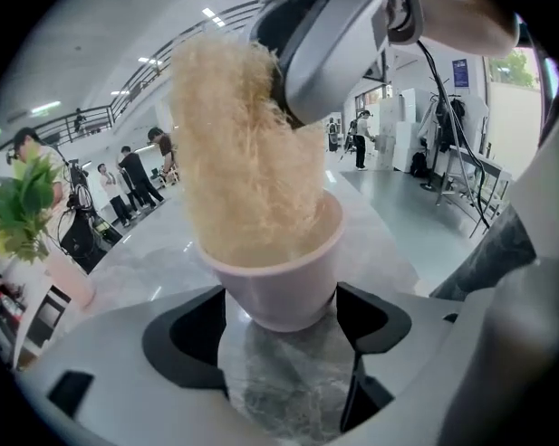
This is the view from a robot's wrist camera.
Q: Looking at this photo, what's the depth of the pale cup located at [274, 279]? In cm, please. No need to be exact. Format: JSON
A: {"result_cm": 7}
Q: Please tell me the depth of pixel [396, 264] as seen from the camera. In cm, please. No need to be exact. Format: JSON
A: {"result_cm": 12}
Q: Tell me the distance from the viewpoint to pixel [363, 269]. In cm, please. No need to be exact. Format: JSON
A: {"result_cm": 13}
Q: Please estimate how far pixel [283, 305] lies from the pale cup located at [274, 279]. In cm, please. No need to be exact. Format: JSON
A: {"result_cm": 3}
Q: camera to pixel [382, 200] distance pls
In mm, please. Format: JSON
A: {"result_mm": 1481}
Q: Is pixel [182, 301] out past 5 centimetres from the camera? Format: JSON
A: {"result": true}
